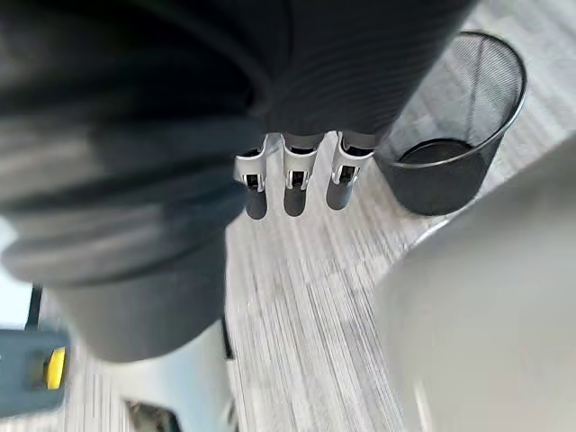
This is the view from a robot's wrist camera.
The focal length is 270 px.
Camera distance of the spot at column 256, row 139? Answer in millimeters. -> The spot at column 256, row 139 sits about 68 mm away.
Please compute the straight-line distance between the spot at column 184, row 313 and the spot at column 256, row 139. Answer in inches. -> approx 2 in
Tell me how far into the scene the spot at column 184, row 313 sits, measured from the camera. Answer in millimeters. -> 63 mm from the camera.
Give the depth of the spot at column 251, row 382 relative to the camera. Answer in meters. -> Estimated at 0.70 m.
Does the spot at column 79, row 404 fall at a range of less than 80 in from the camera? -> yes
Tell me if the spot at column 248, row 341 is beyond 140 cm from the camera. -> no
